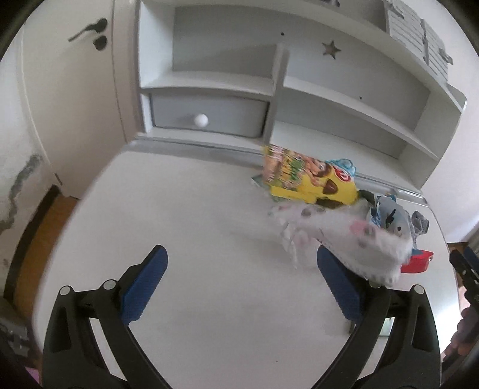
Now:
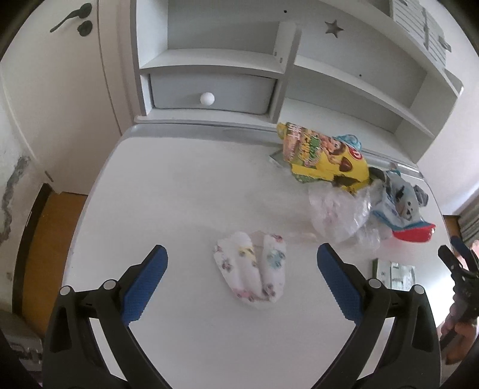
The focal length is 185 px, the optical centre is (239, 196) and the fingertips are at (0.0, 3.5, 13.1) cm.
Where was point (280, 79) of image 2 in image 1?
[271, 101]
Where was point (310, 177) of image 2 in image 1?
[289, 200]
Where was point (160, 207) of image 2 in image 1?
[145, 219]
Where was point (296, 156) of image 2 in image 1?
[276, 178]
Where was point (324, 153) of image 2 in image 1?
[307, 175]
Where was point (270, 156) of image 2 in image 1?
[252, 178]
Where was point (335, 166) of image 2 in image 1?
[318, 188]
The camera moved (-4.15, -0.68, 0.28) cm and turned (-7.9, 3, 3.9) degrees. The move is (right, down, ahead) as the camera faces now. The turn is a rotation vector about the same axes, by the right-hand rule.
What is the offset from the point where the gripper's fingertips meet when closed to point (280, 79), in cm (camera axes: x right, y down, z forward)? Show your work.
Same point in image 1: (271, 101)
Lens distortion: too large to triangulate
Depth by eye ≈ 25.5 cm
Right of the camera ≈ 6.8 cm
Down from the camera ≈ -19.3 cm
Offset = (right, down, depth) - fingertips = (6.8, -19.3, 25.5) - (0.0, 3.5, 13.1) = (6.8, -22.8, 12.4) cm
Between the fingers? no
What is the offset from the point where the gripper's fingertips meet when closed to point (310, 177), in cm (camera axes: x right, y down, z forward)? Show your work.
Same point in image 1: (289, 200)
Lens distortion: small
Corrected for the turn = (289, 200) rotated by (7.9, -3, -3.9) degrees = (278, 171)
Shift in x = 278 - 310 = -32 px
Pixels from centre = 278 - 239 = 39 px
Depth = (focal length × move right - pixels from centre × move ahead) / shift = (185 × (-4.15) - 39 × 0.28) / (-32) = (-767.75 - 10.92) / (-32) = -778.67 / (-32) = 24.3 cm
Right of the camera ≈ 9.8 cm
Down from the camera ≈ -2.5 cm
Offset = (right, down, depth) - fingertips = (9.8, -2.5, 24.3) - (0.0, 3.5, 13.1) = (9.8, -6.0, 11.2) cm
Between the fingers? no
